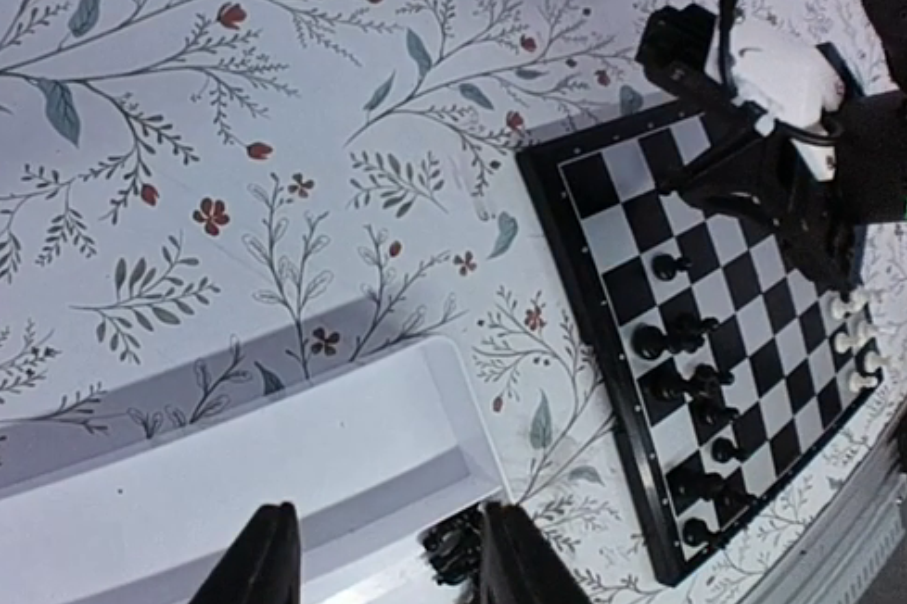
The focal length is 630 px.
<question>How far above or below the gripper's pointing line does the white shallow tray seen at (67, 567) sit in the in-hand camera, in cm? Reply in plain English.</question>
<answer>A correction of 15.7cm down.</answer>
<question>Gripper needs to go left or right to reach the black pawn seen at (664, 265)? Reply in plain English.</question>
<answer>Pretty sure it's right.</answer>
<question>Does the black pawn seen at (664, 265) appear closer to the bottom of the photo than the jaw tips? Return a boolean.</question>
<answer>False.</answer>
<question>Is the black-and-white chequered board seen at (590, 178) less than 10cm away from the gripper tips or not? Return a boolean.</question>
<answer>false</answer>
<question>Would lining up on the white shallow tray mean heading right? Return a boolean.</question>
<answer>false</answer>
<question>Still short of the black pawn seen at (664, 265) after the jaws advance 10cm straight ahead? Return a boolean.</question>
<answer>true</answer>
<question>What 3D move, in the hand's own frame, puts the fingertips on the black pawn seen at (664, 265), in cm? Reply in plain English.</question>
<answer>You'd move 15.6cm right, 8.6cm down and 23.1cm forward.</answer>
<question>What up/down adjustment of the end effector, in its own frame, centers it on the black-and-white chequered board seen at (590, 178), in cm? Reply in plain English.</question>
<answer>You'd move 4.2cm down.</answer>
